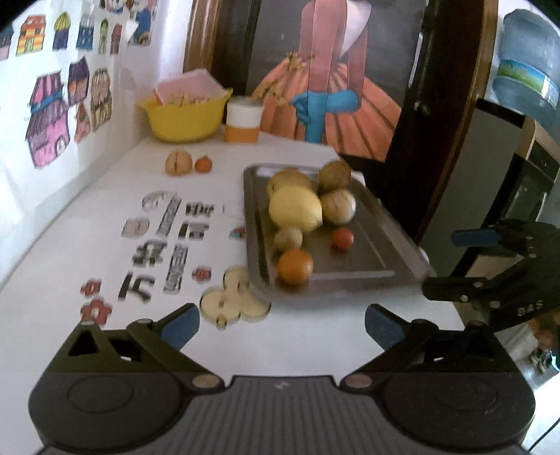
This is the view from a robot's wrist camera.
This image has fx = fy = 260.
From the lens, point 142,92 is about 45.8cm away.
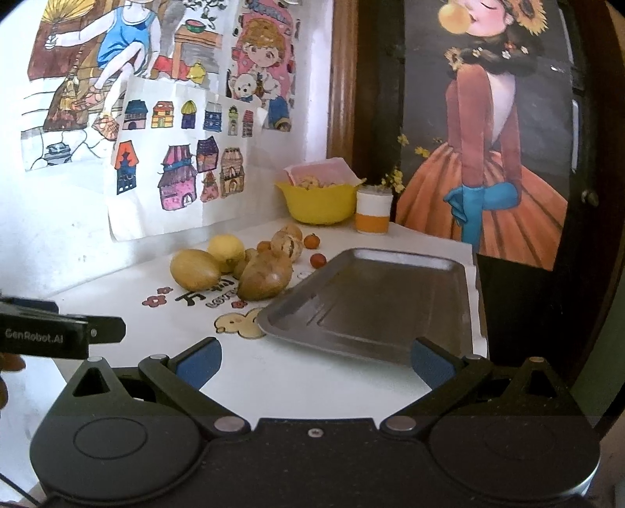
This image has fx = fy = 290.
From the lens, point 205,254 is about 33.7cm away.
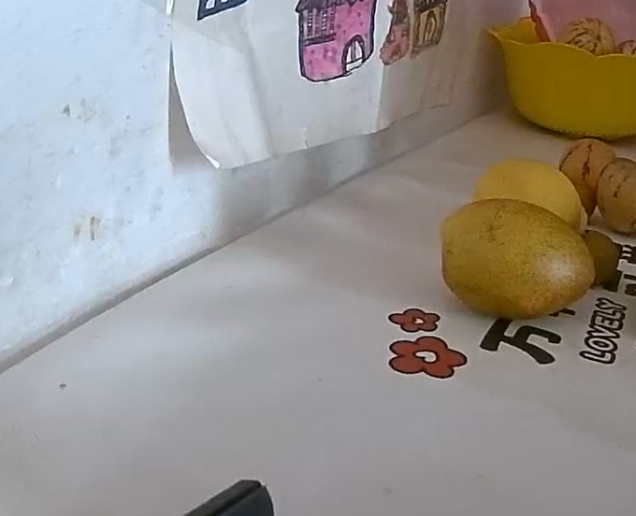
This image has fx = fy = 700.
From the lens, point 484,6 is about 64.2cm away.
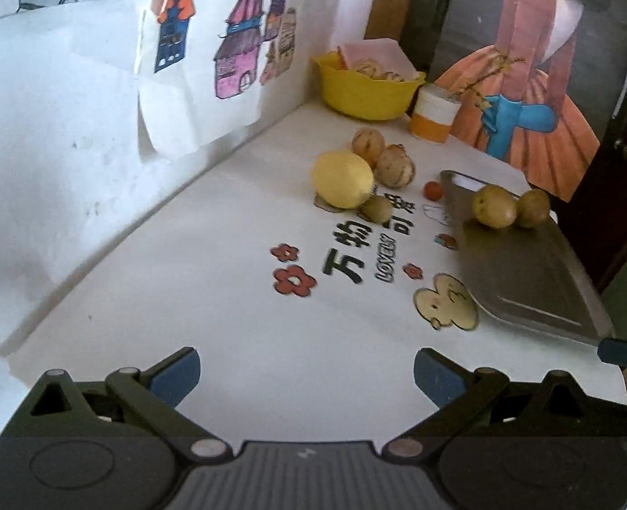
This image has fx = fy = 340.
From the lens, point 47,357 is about 13.7cm away.
